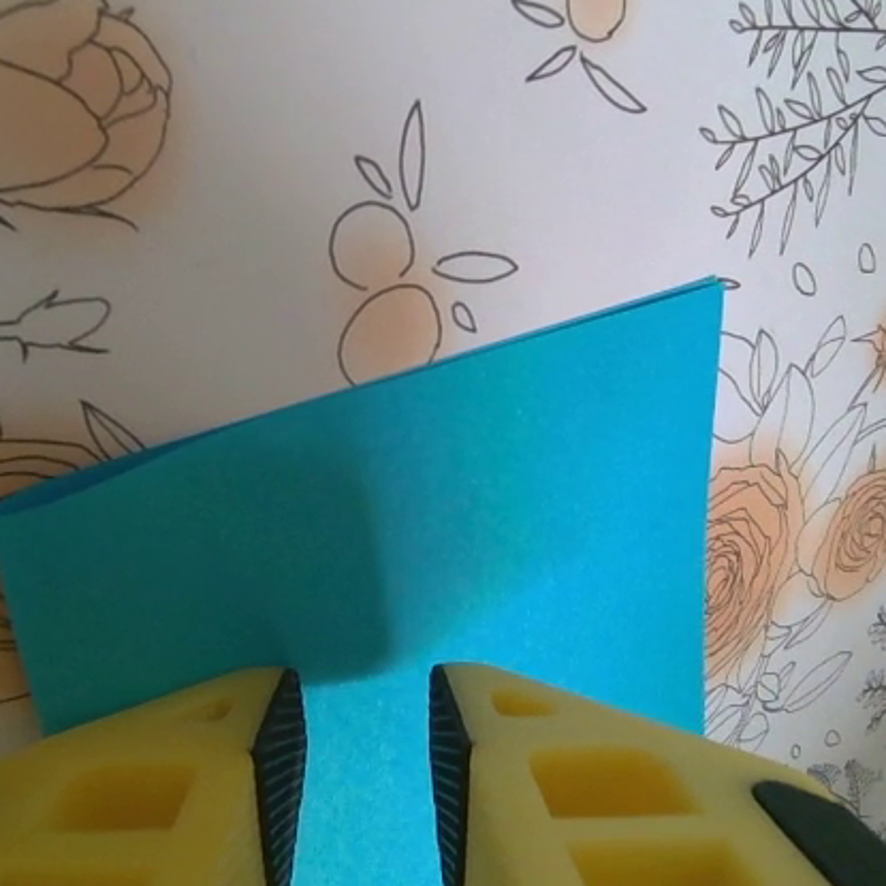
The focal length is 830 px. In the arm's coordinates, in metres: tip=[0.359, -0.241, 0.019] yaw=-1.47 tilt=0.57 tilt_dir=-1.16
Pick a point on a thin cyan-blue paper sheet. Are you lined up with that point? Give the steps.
Thin cyan-blue paper sheet: pixel (494, 504)
Going straight down, the gripper lands at: (349, 685)
Offset right in the picture ~ 0.021 m
Offset up in the picture ~ 0.018 m
Picture right, in the arm's axes = (cos(yaw), sin(yaw)) = (cos(-1.47), sin(-1.47)) = (0.101, -0.995)
Picture up, in the arm's axes = (-sin(yaw), cos(yaw)) = (0.995, 0.101)
Move = offset right * picture right + offset up * picture up = 0.021 * (0.101, -0.995) + 0.018 * (0.995, 0.101) = (0.020, -0.019) m
Target = tip + move = (0.359, -0.241) + (0.020, -0.019) = (0.379, -0.260) m
Length of the move = sqrt(0.020**2 + (-0.019)**2) = 0.028 m
Lined up (within 0.02 m)? 0.028 >= 0.02, so no
